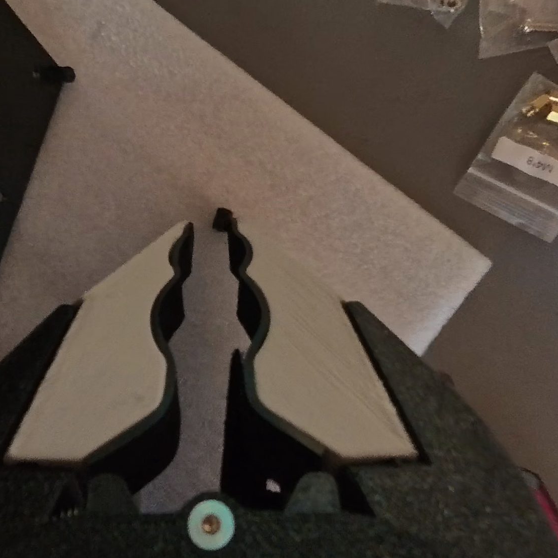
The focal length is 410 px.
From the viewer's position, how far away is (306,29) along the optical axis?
17.7cm

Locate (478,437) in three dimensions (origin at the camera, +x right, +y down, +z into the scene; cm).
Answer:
(3.1, 2.5, 7.3)

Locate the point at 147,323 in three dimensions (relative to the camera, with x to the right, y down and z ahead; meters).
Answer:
(-0.030, 0.009, 0.086)

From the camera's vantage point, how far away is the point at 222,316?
0.498 feet

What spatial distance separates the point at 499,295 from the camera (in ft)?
0.556

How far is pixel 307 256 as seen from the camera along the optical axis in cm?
16.0

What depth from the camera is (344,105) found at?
0.174 meters

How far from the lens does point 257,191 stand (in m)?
0.162

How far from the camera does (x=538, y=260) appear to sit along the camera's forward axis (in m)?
0.174

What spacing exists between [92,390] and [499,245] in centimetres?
16.0

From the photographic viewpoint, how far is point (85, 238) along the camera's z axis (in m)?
0.148

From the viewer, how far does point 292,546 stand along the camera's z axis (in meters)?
0.051

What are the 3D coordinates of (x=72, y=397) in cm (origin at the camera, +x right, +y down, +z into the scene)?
(-3.7, 2.1, 6.8)
